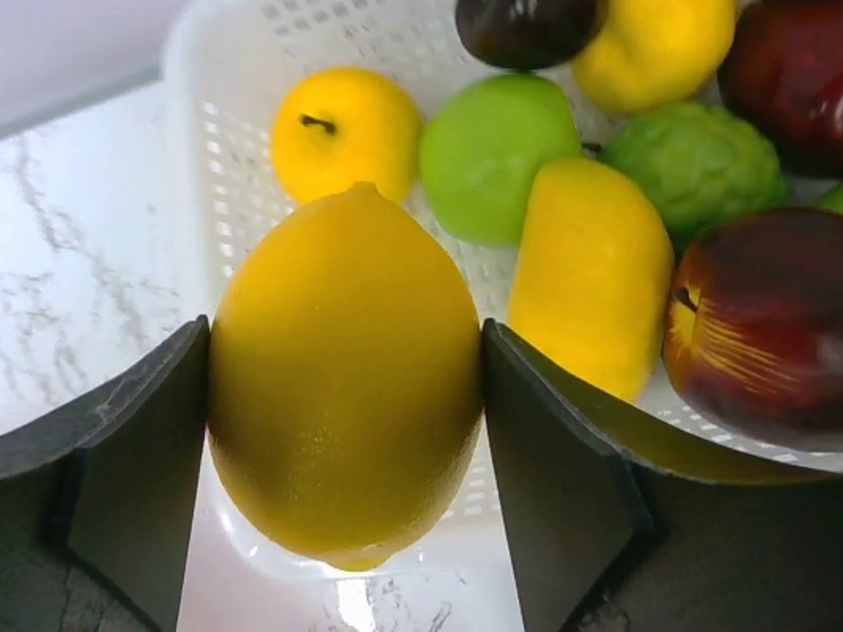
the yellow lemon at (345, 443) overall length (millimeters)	83
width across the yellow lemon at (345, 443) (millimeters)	57
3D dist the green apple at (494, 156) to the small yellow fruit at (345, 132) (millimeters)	73
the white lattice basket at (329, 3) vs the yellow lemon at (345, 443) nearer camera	yellow lemon
